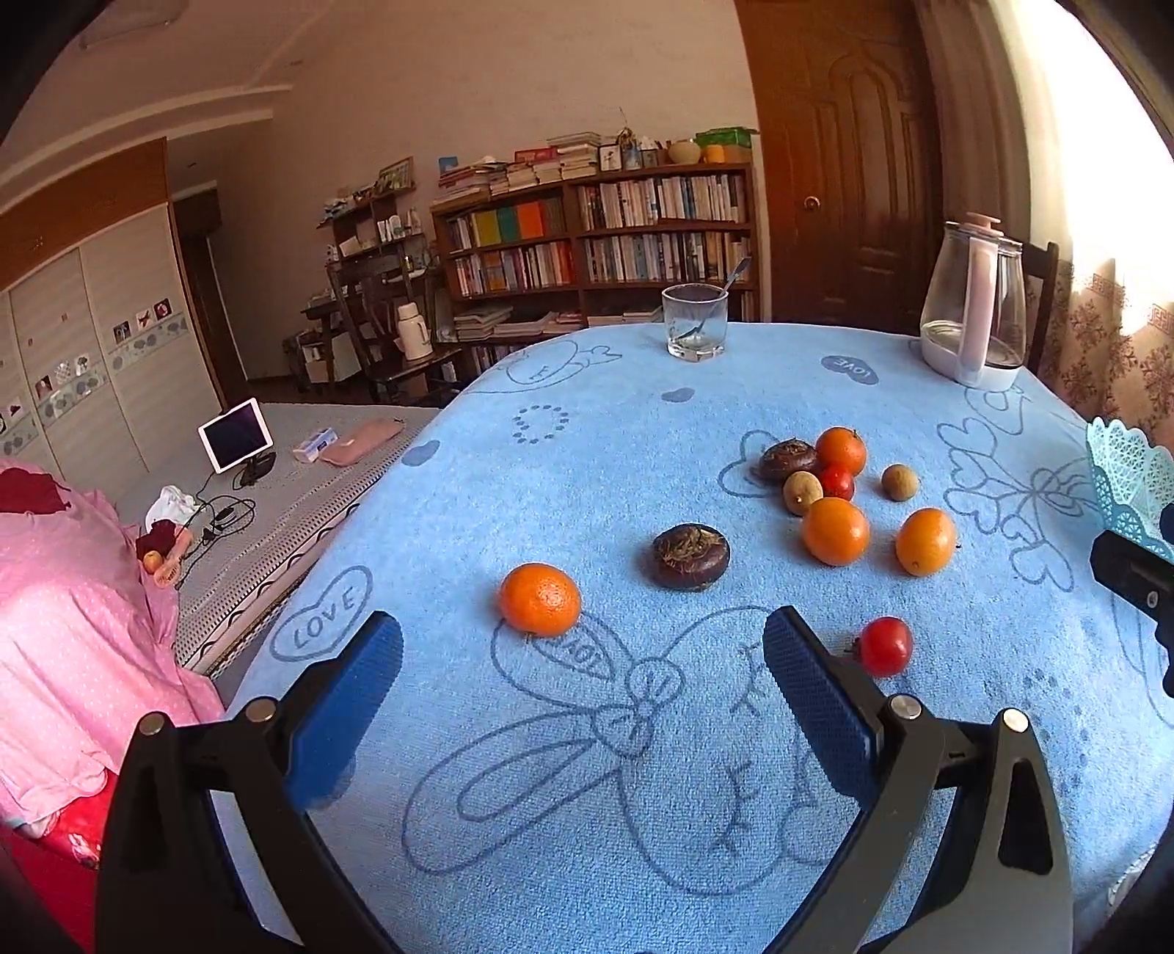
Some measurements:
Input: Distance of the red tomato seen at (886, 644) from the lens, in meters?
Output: 0.159 m, roughly.
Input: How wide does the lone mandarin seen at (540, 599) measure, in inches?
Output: 1.6 in
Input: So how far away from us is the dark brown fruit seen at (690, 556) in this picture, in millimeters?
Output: The dark brown fruit seen at (690, 556) sits about 225 mm away.
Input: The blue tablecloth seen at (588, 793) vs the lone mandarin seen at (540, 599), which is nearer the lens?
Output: The blue tablecloth is the nearer one.
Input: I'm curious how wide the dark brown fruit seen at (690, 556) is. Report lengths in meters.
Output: About 0.043 m, judging by the image.
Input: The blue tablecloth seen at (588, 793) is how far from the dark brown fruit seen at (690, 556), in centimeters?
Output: About 12.6 cm, straight-line.
